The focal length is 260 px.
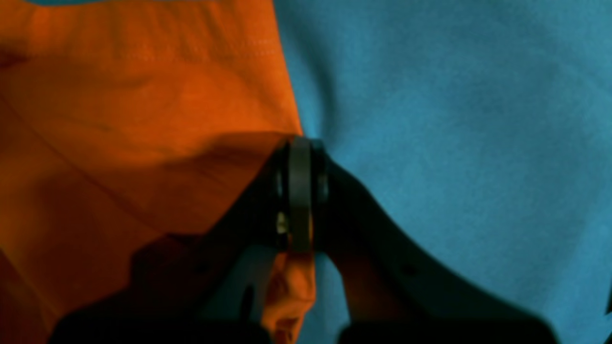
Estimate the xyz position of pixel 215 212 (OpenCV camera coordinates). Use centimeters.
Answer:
(-3.8, 1.7, 11.0)

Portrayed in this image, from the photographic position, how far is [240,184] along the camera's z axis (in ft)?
0.359

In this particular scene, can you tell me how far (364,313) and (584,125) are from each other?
0.128m

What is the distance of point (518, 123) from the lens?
11.1 centimetres

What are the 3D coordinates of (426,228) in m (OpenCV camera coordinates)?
(0.055, 0.026, 0.119)

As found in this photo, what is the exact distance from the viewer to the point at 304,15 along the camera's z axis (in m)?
0.098

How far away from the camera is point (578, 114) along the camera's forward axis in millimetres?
112

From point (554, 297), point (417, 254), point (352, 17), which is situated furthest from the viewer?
point (554, 297)

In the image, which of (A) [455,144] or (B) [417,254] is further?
(A) [455,144]

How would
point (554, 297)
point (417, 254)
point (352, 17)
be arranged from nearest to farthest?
1. point (417, 254)
2. point (352, 17)
3. point (554, 297)

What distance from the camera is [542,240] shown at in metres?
0.125

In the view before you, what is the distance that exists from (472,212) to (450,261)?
0.99 inches

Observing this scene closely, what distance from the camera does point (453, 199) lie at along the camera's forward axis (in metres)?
0.117

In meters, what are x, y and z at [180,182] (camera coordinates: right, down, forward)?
(-0.053, 0.004, 0.110)

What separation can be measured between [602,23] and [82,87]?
0.215m

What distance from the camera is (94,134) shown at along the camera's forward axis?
0.109m

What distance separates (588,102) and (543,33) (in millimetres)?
37

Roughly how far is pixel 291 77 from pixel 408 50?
47 millimetres

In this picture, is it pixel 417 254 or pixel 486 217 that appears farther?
pixel 486 217

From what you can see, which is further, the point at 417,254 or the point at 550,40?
the point at 550,40

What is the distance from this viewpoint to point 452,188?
0.116 metres

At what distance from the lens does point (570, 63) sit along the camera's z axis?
107 millimetres

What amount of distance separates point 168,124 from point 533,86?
0.494 ft
